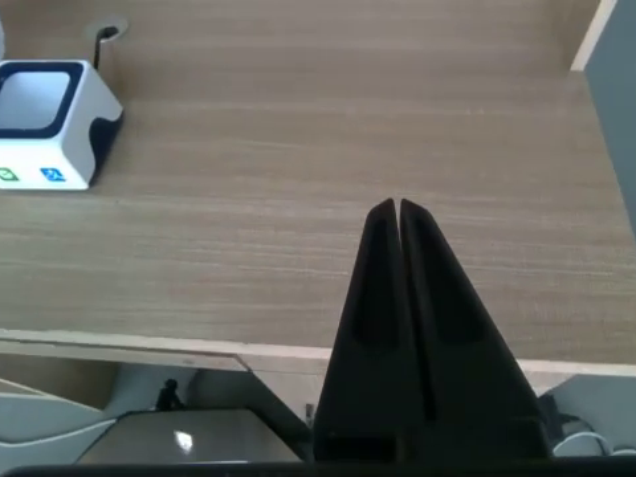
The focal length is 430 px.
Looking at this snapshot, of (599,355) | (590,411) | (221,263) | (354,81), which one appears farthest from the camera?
(590,411)

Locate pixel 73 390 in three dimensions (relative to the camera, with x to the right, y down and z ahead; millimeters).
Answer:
(-519, 325, 974)

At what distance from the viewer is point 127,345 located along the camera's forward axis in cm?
38.4

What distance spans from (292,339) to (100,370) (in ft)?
2.844

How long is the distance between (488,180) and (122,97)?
425 millimetres

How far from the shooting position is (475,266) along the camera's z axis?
0.372 m

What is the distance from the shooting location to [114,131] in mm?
484

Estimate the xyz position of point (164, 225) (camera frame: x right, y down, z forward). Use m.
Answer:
(-0.141, -0.012, 0.419)

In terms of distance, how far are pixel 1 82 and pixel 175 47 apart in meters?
0.201

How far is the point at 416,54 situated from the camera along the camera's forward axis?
0.528 m

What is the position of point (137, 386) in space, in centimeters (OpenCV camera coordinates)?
(-42.1, 34.7, 105.7)

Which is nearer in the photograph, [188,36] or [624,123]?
[188,36]

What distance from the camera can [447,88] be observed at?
0.491 meters

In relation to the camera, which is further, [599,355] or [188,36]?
[188,36]

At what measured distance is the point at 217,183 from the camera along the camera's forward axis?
44.1 centimetres

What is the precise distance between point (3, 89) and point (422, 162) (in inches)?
16.36

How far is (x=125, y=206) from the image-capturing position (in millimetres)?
435

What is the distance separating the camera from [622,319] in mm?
331

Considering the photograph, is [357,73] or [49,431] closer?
[357,73]

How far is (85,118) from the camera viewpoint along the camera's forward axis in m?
0.443

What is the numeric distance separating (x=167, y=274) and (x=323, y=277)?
0.447 ft

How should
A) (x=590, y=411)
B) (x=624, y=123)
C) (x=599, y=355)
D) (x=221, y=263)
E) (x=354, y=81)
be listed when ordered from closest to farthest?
(x=599, y=355) → (x=221, y=263) → (x=354, y=81) → (x=590, y=411) → (x=624, y=123)

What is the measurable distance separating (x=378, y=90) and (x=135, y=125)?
27.4cm
